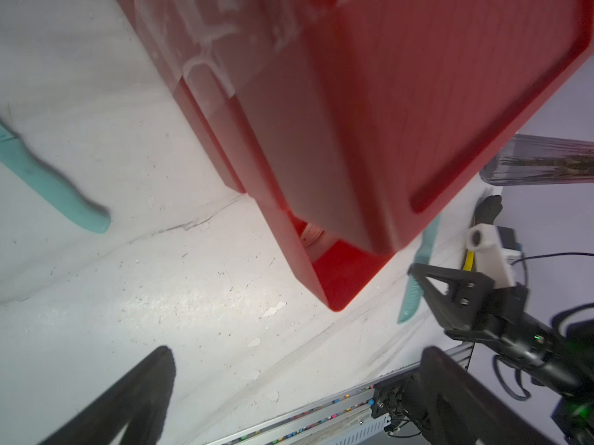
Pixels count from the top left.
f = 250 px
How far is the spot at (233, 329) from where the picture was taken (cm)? About 31.4 centimeters.
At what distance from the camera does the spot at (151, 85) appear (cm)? About 22.3 centimeters.
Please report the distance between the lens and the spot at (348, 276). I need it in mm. About 212 millimeters.
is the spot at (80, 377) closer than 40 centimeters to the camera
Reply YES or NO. YES.
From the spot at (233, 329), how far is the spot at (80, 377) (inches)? About 5.8 inches.
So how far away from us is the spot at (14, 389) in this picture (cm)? About 22.0 centimeters.
